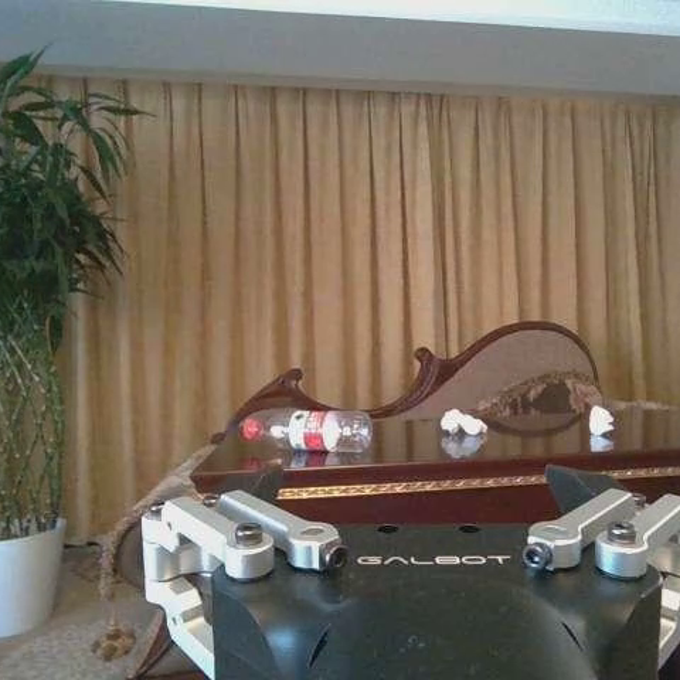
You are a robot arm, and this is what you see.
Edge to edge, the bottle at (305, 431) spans 0.06 m.
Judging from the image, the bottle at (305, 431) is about 0.21 m long.
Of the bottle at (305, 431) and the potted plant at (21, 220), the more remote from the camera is the potted plant.
